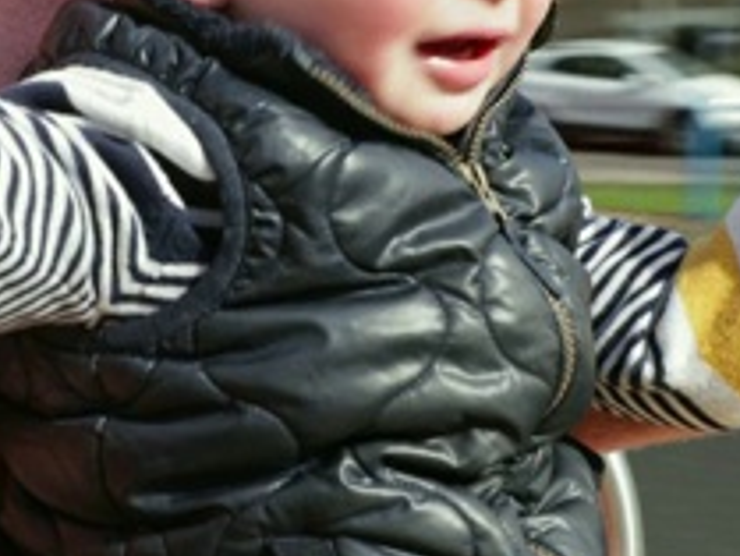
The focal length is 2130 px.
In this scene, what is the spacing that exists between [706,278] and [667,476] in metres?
4.98

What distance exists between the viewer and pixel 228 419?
114cm

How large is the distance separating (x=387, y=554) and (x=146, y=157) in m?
0.25

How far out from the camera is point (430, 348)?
1.19 meters

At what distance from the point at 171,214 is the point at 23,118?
104mm

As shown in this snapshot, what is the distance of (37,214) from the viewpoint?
1050 millimetres

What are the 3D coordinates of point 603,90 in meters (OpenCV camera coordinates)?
(3.00, -2.42, 27.70)

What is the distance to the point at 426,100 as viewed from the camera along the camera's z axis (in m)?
1.25

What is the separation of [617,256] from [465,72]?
0.26 m

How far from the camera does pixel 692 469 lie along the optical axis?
6.49 metres

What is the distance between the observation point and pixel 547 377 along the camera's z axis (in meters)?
1.25

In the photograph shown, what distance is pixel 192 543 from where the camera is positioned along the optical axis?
1.16m

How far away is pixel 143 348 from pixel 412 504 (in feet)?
0.55

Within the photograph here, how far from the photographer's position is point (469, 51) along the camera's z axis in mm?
1288

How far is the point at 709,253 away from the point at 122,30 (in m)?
0.46

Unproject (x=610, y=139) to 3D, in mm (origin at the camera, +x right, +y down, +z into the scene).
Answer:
(3094, -1789, 27791)

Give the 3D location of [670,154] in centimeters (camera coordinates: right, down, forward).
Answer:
(376, -156, 2709)

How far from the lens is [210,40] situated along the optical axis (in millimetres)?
1212
